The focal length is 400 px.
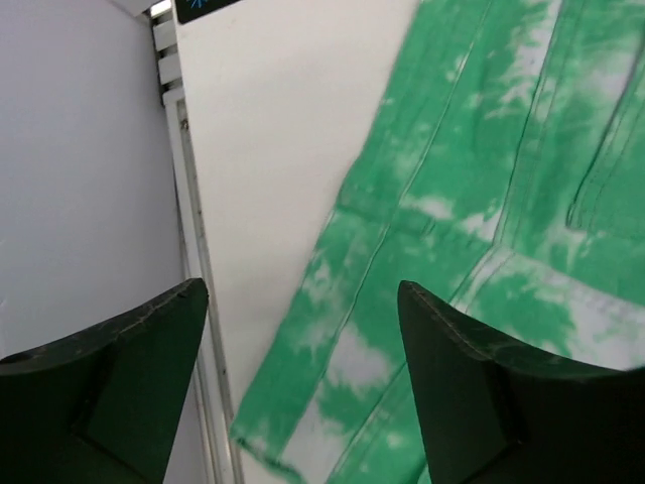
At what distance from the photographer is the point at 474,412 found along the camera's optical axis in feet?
0.26

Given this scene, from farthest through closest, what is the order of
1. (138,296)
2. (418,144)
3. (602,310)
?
(138,296) > (418,144) > (602,310)

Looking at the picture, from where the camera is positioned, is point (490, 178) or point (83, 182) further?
point (83, 182)

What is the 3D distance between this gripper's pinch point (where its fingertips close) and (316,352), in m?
0.11

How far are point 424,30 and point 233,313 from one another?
21.5 cm

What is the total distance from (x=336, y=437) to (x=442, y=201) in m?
0.15

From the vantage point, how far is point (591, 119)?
0.640ft

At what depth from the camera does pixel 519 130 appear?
20.9 cm

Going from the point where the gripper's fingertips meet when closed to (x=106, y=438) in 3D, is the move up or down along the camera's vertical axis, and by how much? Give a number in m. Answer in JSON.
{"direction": "down", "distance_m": 0.023}

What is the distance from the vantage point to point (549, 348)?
7.55 inches

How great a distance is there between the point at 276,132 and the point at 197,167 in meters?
0.07

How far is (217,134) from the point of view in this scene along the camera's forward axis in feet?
0.92

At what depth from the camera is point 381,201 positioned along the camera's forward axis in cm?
23.4

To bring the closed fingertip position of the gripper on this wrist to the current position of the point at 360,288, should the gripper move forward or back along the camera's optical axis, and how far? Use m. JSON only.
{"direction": "forward", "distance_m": 0.086}

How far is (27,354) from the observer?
79 millimetres

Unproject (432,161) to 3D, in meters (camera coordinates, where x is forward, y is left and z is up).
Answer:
(0.224, -0.067, 0.048)

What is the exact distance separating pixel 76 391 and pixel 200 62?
0.27 meters

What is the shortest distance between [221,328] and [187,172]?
4.69 inches

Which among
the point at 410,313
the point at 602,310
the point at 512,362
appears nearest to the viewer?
the point at 512,362

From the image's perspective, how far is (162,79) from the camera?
317 mm

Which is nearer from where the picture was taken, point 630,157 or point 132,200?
point 630,157

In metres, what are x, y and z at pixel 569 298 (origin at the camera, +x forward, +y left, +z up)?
(0.192, -0.125, -0.026)

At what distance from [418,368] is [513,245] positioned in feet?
0.38

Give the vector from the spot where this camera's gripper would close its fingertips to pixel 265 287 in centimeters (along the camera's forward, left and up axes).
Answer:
(11.7, 2.8, -1.1)

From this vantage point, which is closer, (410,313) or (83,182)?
(410,313)

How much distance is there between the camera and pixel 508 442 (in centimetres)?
6.4

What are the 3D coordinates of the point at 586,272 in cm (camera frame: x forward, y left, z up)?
(19.1, -13.2, -1.3)
